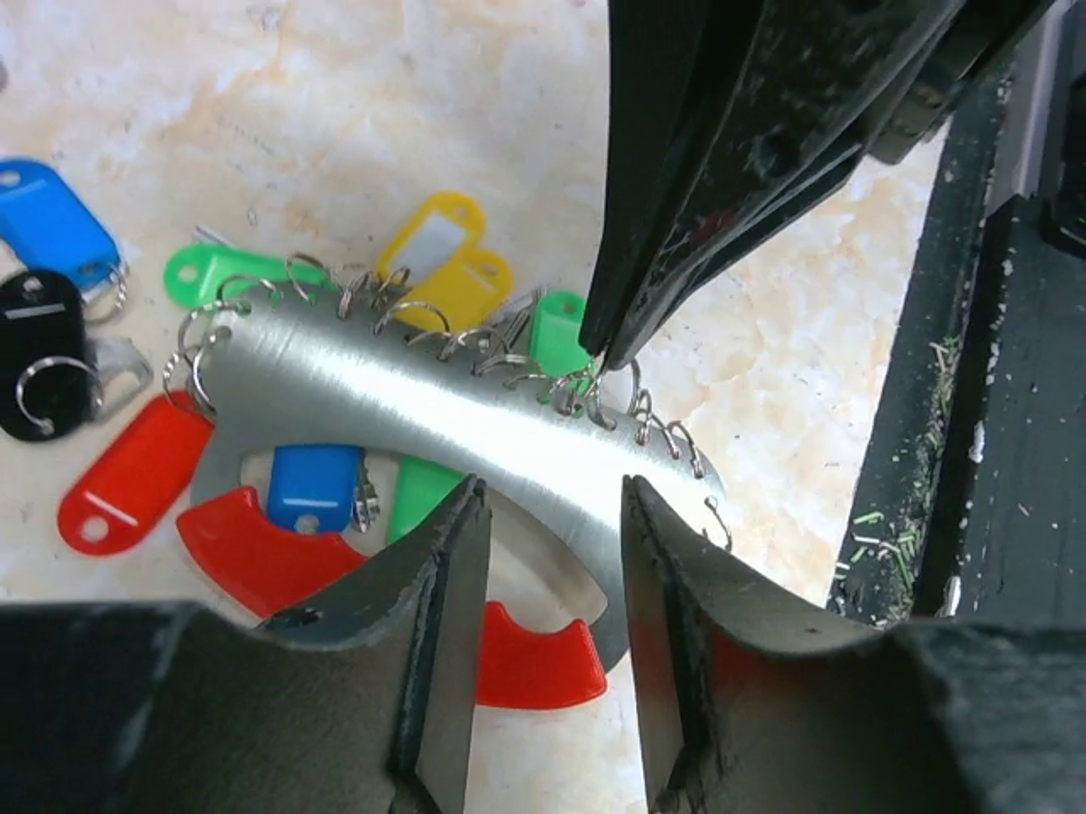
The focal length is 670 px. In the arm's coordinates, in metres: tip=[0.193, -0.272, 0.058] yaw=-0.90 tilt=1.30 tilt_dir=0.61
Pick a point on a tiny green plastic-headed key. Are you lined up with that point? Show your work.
Tiny green plastic-headed key: at (425, 484)
Where the gripper would land, going straight down: (523, 540)
Gap right in the picture ≈ -0.029 m
Gap up in the picture ≈ 0.012 m
Picture right, in the arm's axes = (cos(yaw), sin(yaw)) = (cos(-0.90), sin(-0.90)) = (0.622, -0.783)
Picture up, in the arm's axes = (-sin(yaw), cos(yaw)) = (0.783, 0.622)
Move = gap right × picture right + gap up × picture up = -0.029 × (0.622, -0.783) + 0.012 × (0.783, 0.622) = (-0.009, 0.030) m
Target = tip + move = (0.193, -0.272) + (-0.009, 0.030) = (0.184, -0.242) m
Distance to move = √((-0.009)² + 0.030²) = 0.031 m
Lined up (within 0.02 m)? 0.031 ≥ 0.02, so no
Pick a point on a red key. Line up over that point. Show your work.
Red key: at (129, 487)
Where the gripper would land, going straight down: (523, 540)
Gap right in the picture ≈ -0.103 m
Gap up in the picture ≈ 0.007 m
Picture right, in the arm's axes = (cos(yaw), sin(yaw)) = (cos(-0.90), sin(-0.90)) = (0.622, -0.783)
Picture up, in the arm's axes = (-sin(yaw), cos(yaw)) = (0.783, 0.622)
Move = gap right × picture right + gap up × picture up = -0.103 × (0.622, -0.783) + 0.007 × (0.783, 0.622) = (-0.059, 0.085) m
Target = tip + move = (0.193, -0.272) + (-0.059, 0.085) = (0.134, -0.187) m
Distance to move = √((-0.059)² + 0.085²) = 0.103 m
Lined up before moving (within 0.02 m)? 0.103 ≥ 0.02, so no
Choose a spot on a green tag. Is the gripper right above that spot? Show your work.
Green tag: at (201, 267)
Where the gripper would land, going straight down: (523, 540)
Gap right in the picture ≈ -0.100 m
Gap up in the picture ≈ 0.075 m
Picture right, in the arm's axes = (cos(yaw), sin(yaw)) = (cos(-0.90), sin(-0.90)) = (0.622, -0.783)
Picture up, in the arm's axes = (-sin(yaw), cos(yaw)) = (0.783, 0.622)
Move = gap right × picture right + gap up × picture up = -0.100 × (0.622, -0.783) + 0.075 × (0.783, 0.622) = (-0.003, 0.125) m
Target = tip + move = (0.193, -0.272) + (-0.003, 0.125) = (0.190, -0.147) m
Distance to move = √((-0.003)² + 0.125²) = 0.125 m
Lined up (within 0.02 m)? 0.125 ≥ 0.02, so no
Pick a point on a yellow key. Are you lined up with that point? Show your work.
Yellow key: at (447, 224)
Where the gripper would land, going straight down: (523, 540)
Gap right in the picture ≈ -0.029 m
Gap up in the picture ≈ 0.106 m
Picture right, in the arm's axes = (cos(yaw), sin(yaw)) = (cos(-0.90), sin(-0.90)) = (0.622, -0.783)
Picture up, in the arm's axes = (-sin(yaw), cos(yaw)) = (0.783, 0.622)
Move = gap right × picture right + gap up × picture up = -0.029 × (0.622, -0.783) + 0.106 × (0.783, 0.622) = (0.065, 0.089) m
Target = tip + move = (0.193, -0.272) + (0.065, 0.089) = (0.258, -0.183) m
Distance to move = √(0.065² + 0.089²) = 0.110 m
Lined up (within 0.02 m)? 0.110 ≥ 0.02, so no
